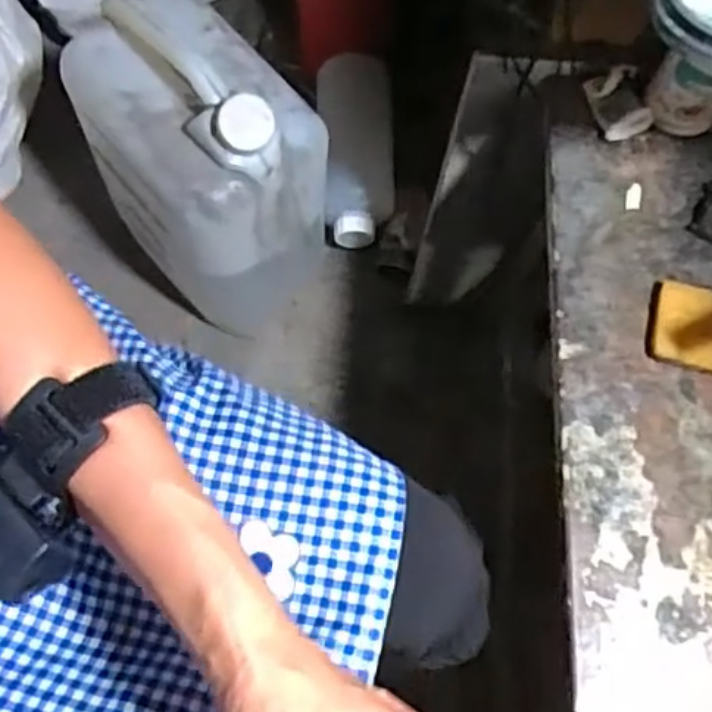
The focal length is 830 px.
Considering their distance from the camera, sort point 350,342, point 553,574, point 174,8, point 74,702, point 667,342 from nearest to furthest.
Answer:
1. point 74,702
2. point 667,342
3. point 174,8
4. point 553,574
5. point 350,342

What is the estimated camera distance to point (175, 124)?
66.1 centimetres

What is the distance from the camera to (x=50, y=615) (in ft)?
1.344

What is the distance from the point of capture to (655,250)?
53.5cm

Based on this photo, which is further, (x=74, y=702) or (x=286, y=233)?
(x=286, y=233)

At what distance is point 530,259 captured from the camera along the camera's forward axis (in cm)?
75.2

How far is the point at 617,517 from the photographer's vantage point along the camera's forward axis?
481 mm

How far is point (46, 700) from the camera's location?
0.374 metres

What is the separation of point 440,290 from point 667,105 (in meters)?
0.349

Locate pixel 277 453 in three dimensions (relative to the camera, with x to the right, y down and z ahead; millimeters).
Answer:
(-40, 49, 420)

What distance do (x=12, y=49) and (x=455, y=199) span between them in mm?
488

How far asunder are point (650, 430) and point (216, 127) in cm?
37.6

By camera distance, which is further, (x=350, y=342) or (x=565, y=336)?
(x=350, y=342)

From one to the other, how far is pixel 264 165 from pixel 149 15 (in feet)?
0.533

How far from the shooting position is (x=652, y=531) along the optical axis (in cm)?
48.0

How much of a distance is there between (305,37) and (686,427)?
662mm

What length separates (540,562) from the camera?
805 millimetres

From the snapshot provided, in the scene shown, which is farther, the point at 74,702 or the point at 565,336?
the point at 565,336

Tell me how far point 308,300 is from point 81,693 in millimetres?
591

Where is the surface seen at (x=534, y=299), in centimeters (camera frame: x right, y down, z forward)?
(16.4, -5.3, 77.6)

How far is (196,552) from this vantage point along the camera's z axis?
0.306 meters

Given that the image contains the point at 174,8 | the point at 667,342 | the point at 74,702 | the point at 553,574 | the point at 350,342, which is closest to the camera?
the point at 74,702

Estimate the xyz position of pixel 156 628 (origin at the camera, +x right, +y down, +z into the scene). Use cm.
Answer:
(-9.7, 13.2, 40.1)
